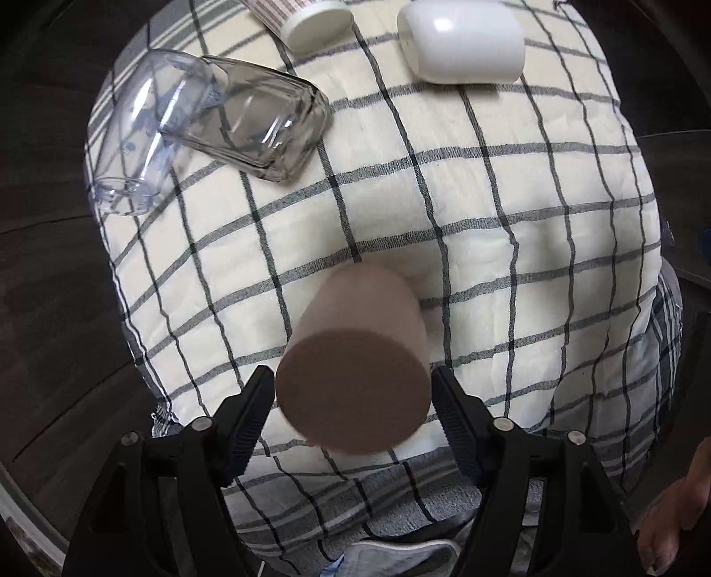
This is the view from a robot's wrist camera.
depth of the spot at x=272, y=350 20.9 centimeters
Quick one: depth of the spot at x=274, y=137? 11.9 centimeters
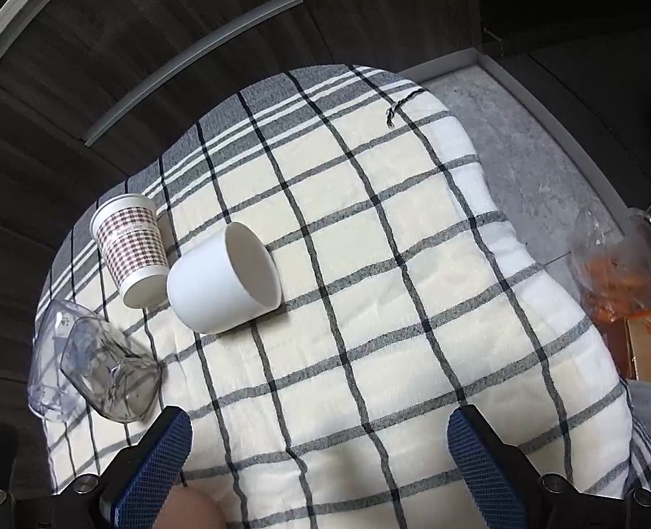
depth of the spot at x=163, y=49 60.1 centimeters
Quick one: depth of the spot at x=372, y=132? 30.0 centimeters
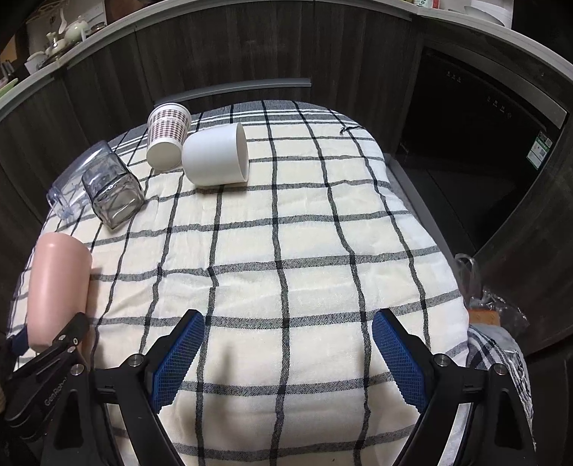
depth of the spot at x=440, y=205 68.5 centimeters
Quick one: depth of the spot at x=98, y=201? 19.0 centimeters
